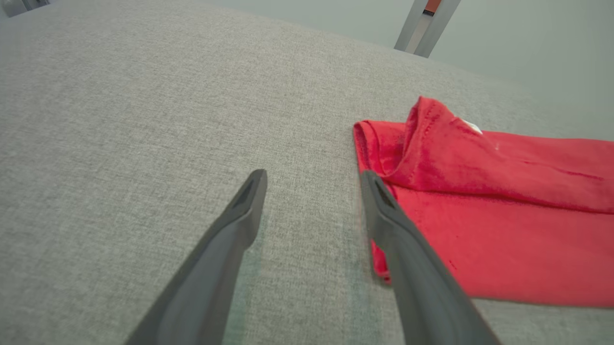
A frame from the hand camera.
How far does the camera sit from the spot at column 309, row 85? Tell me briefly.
Close to 206 millimetres.

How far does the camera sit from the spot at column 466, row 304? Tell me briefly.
Close to 55 millimetres.

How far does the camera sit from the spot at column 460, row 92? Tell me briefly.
Close to 253 millimetres.

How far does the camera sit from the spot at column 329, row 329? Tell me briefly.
Close to 99 millimetres.

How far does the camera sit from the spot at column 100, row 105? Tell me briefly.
Close to 151 millimetres.

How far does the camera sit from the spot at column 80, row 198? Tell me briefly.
Close to 112 millimetres.

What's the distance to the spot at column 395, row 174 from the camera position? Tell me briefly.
Somewhere near 139 millimetres.

